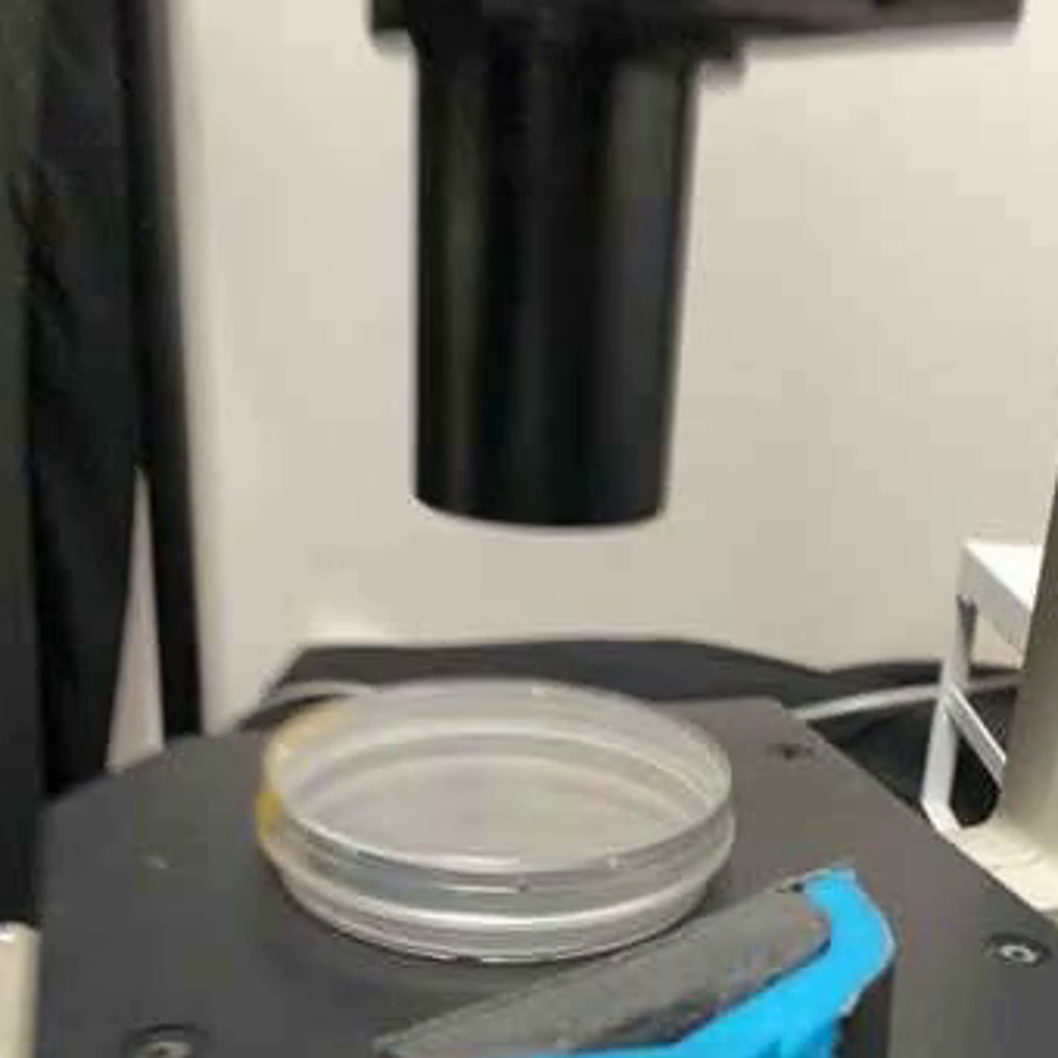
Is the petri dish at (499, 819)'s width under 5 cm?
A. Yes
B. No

B

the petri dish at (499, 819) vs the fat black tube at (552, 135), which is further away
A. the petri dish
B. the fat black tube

A

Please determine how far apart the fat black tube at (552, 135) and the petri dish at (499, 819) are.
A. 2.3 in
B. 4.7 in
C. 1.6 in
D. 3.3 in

B

